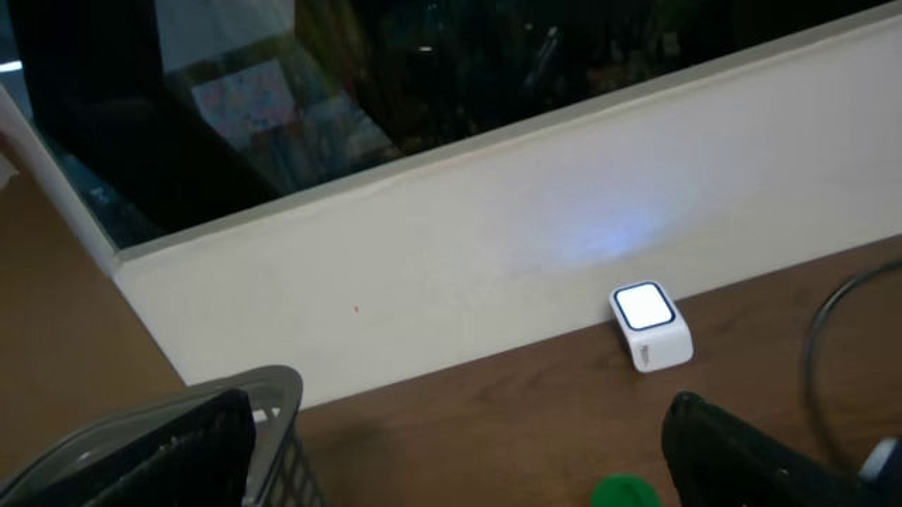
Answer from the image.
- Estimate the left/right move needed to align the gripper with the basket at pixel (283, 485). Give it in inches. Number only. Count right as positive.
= -5.7
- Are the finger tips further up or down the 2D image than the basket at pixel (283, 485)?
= up
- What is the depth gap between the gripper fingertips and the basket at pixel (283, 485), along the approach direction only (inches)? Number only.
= 7.4
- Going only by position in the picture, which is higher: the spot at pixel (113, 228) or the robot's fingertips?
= the spot at pixel (113, 228)
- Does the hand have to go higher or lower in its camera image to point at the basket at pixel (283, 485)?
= down
